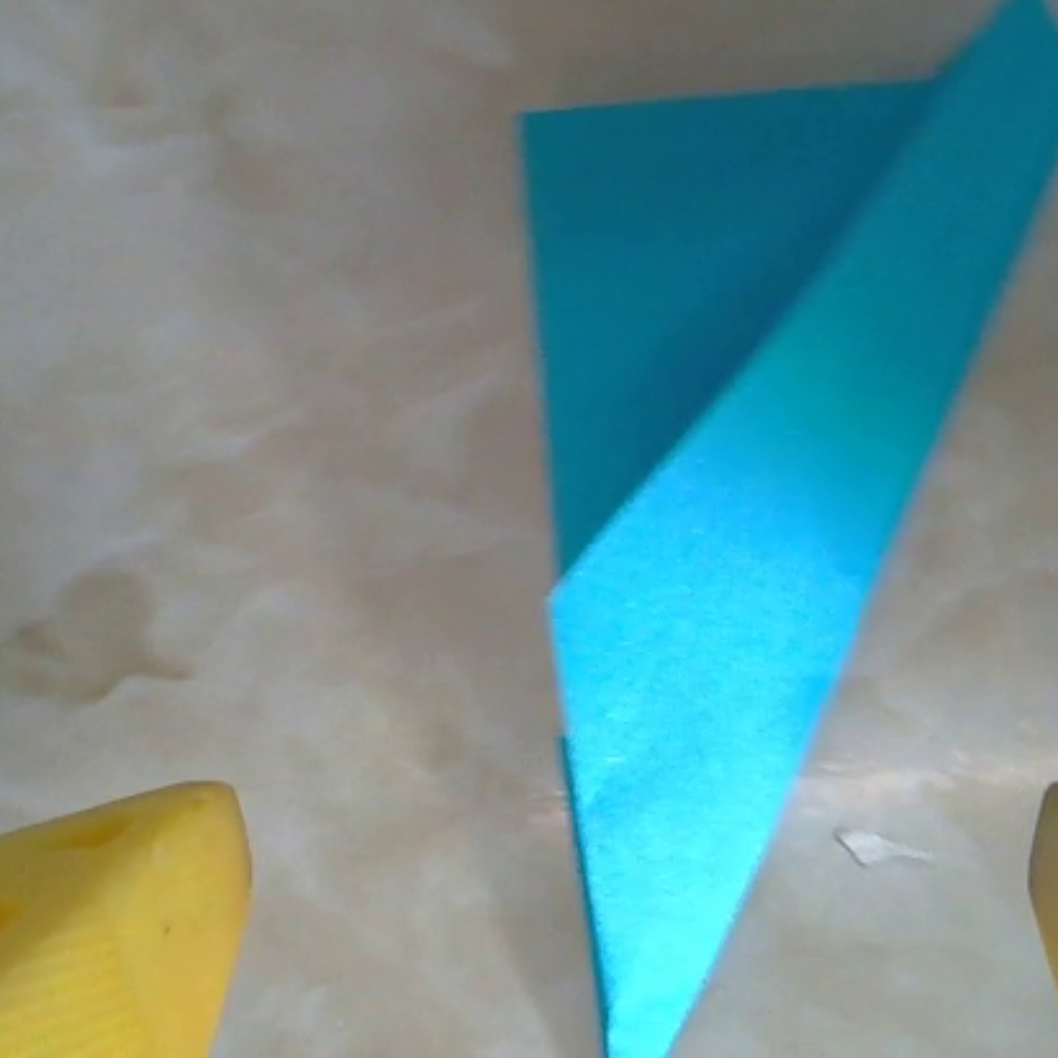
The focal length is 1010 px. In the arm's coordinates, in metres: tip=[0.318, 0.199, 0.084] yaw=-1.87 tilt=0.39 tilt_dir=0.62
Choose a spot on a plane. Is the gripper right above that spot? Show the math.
Plane: at (766, 494)
Where the gripper would land: (771, 594)
Gap right in the image ≈ -0.001 m
Gap up in the image ≈ 0.016 m
Image right, in the arm's axes = (cos(yaw), sin(yaw)) = (cos(-1.87), sin(-1.87)) = (-0.295, -0.956)
Image up, in the arm's axes = (-sin(yaw), cos(yaw)) = (0.956, -0.295)
Move = gap right × image right + gap up × image up = -0.001 × (-0.295, -0.956) + 0.016 × (0.956, -0.295) = (0.016, -0.004) m
New position = tip + move = (0.318, 0.199) + (0.016, -0.004) = (0.334, 0.195) m
Distance to move = √(0.016² + (-0.004)²) = 0.016 m
Lined up (within 0.02 m)? 0.016 < 0.02, so yes
